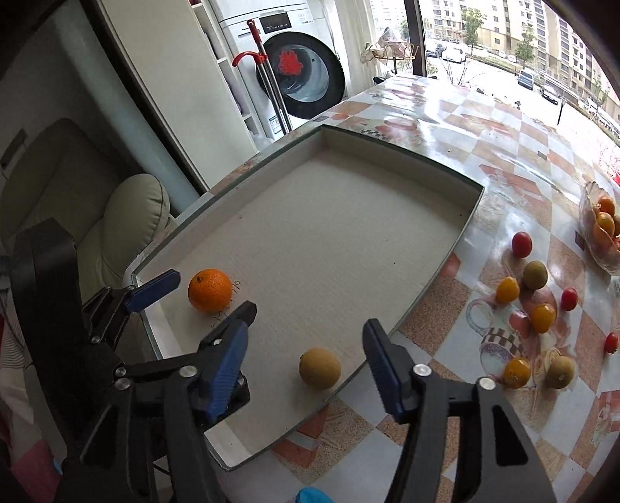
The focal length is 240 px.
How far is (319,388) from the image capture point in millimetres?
134

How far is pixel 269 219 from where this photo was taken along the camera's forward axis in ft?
0.78

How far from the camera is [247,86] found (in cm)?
94.0

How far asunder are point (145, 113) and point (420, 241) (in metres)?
0.86

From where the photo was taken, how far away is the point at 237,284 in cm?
20.4

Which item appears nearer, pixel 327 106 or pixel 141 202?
pixel 141 202

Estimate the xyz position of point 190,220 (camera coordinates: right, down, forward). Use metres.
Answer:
(-0.119, -0.046, 0.226)

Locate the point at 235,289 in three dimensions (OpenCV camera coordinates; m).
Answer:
(-0.060, 0.022, 0.202)

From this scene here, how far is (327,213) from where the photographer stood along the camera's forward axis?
224 mm

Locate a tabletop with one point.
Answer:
(457, 128)

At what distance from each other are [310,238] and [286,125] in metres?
0.72

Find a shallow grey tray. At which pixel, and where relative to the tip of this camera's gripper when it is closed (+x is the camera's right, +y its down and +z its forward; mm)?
(434, 269), offset (103, -33, 40)

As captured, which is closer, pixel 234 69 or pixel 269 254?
pixel 269 254

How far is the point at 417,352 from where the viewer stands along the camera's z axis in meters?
0.14

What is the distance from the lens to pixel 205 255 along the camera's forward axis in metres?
0.23

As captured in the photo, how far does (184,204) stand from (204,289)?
0.79 m

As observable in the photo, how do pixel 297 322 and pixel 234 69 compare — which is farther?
pixel 234 69

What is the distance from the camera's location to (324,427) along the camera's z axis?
132mm

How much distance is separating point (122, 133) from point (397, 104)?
0.79 metres
